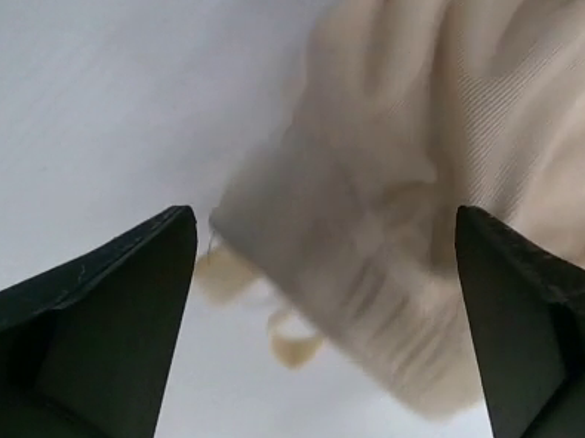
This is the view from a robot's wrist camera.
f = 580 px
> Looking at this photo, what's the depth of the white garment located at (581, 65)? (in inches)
About 6.0 inches
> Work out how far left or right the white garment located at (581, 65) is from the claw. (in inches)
2.7 inches right
